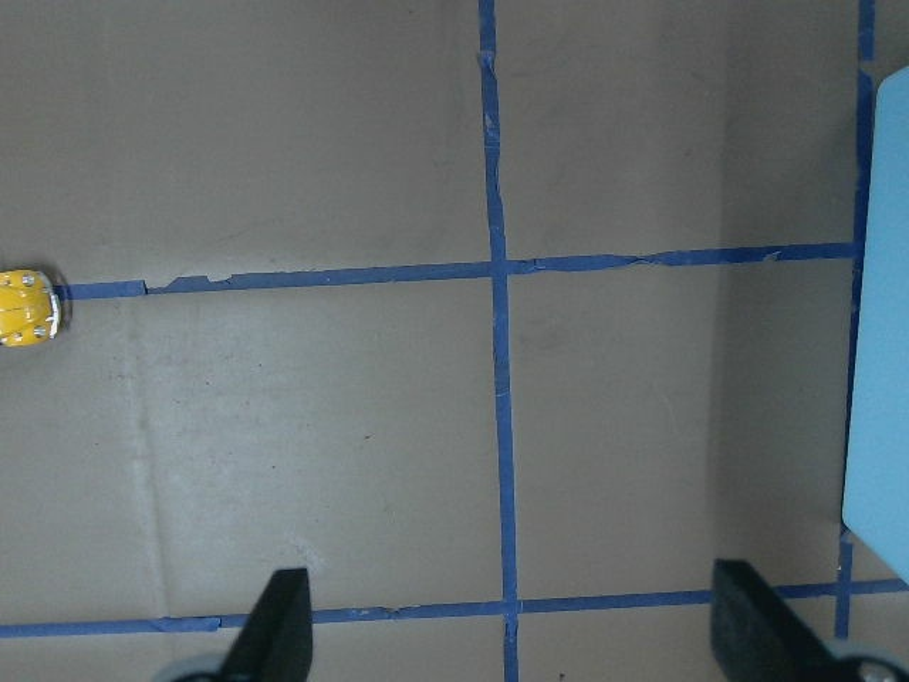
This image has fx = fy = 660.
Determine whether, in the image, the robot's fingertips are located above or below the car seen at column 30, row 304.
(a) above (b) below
(b) below

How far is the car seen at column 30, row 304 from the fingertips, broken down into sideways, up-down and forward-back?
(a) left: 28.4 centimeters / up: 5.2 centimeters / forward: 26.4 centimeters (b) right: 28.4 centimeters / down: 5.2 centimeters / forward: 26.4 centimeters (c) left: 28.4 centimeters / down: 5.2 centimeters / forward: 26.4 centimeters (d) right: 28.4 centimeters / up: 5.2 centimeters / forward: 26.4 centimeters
(a) left: 28.4 centimeters / up: 5.2 centimeters / forward: 26.4 centimeters

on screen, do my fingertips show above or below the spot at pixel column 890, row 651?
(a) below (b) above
(b) above

